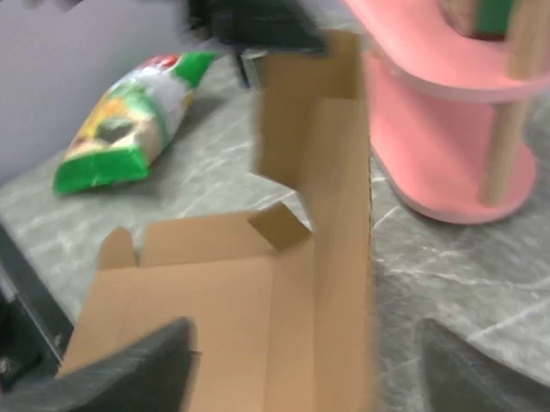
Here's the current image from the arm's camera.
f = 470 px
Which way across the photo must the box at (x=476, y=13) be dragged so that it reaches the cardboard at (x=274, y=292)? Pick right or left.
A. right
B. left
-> B
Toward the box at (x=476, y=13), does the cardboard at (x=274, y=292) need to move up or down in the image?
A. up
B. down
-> A
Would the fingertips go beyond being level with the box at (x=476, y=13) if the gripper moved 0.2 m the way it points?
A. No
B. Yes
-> A
